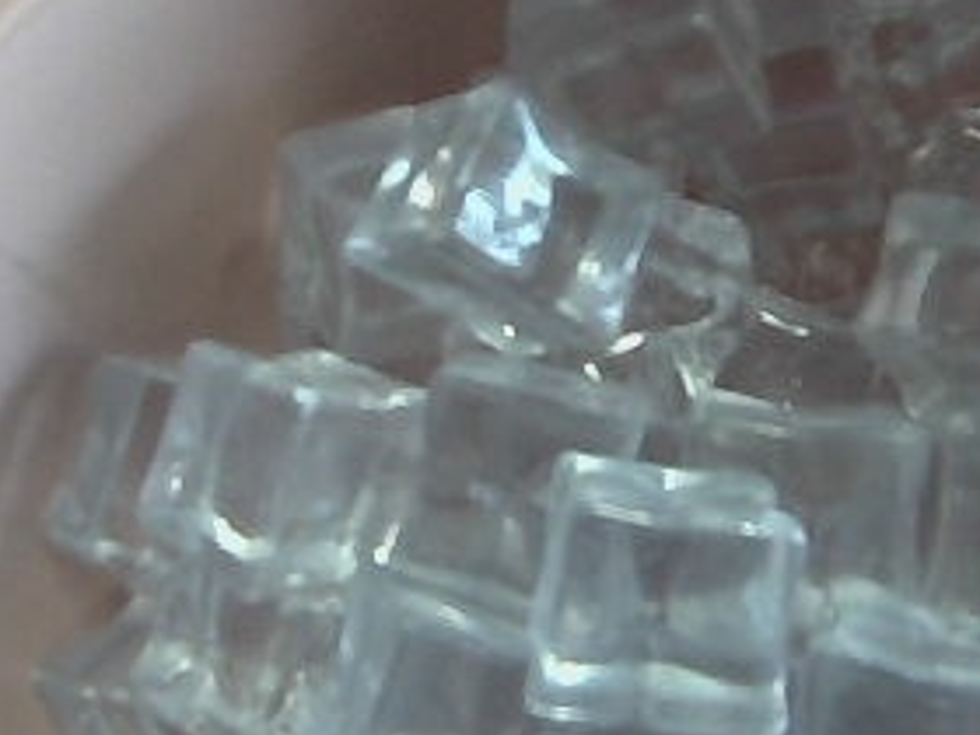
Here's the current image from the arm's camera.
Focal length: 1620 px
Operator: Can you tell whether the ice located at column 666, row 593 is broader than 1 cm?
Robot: Yes.
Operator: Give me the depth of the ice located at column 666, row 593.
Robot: Around 15.9 cm.
